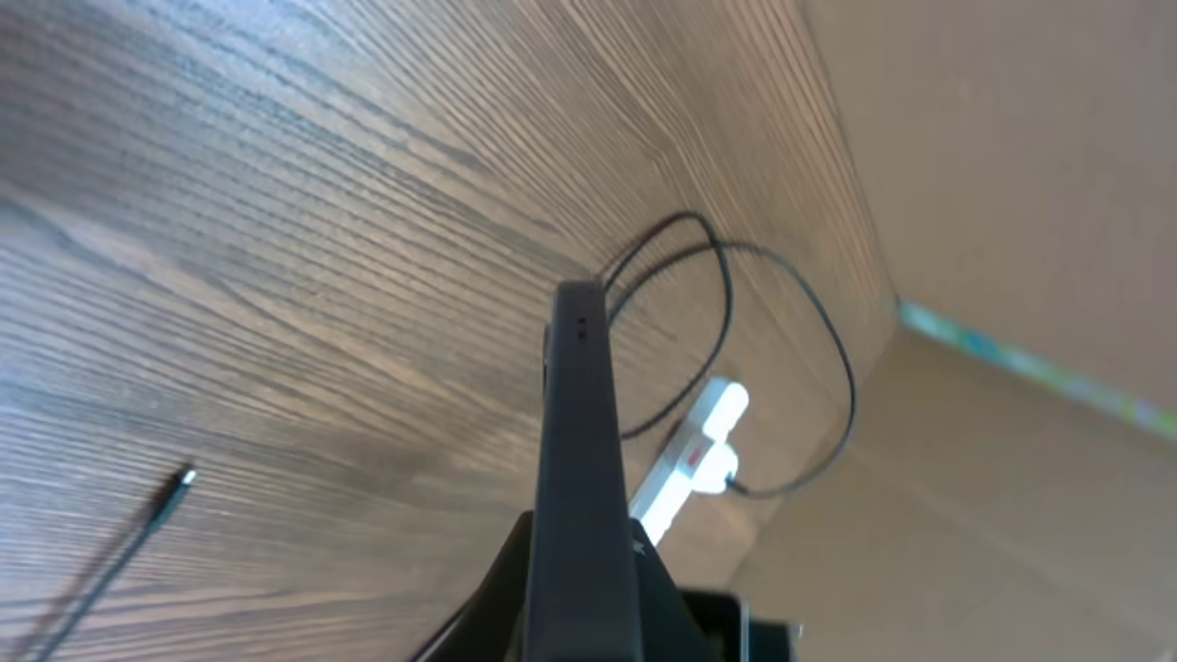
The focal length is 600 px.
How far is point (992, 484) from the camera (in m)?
0.787
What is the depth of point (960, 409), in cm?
84.2
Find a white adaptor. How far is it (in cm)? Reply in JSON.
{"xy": [696, 466], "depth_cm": 56.6}
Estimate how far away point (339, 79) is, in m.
0.267
